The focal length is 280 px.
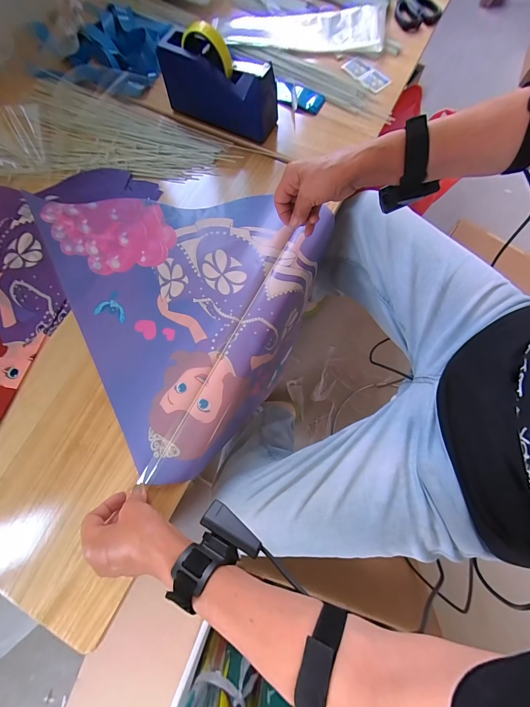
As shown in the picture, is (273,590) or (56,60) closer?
(273,590)

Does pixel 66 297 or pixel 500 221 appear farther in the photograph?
pixel 500 221

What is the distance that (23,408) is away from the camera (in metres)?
0.42

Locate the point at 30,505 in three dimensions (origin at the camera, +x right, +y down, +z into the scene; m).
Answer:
(-0.318, 0.208, 0.385)

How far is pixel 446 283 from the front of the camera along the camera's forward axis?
436 mm

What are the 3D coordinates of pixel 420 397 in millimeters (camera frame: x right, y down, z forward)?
(227, 65, 408)

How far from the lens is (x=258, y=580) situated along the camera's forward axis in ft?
0.89

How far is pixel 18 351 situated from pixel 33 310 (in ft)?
0.23

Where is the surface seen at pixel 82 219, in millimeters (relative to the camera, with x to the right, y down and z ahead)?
(-318, -234, 496)

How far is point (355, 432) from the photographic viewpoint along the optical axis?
1.414 feet

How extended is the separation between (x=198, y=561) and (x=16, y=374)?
0.39 metres

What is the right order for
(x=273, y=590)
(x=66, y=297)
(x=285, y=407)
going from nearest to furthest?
(x=273, y=590) → (x=66, y=297) → (x=285, y=407)

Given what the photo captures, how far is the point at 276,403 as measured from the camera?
2.777 feet

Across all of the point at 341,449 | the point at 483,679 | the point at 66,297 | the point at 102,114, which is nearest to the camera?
the point at 483,679

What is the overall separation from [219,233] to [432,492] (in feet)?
1.62

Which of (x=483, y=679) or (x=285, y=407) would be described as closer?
(x=483, y=679)

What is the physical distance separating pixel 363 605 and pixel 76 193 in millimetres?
883

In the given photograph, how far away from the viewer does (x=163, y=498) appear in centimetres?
38.2

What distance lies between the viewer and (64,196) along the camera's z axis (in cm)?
51.5

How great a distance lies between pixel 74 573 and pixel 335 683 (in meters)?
0.35

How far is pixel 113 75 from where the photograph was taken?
1.837ft

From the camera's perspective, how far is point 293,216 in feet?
1.34

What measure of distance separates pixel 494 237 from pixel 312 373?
747mm
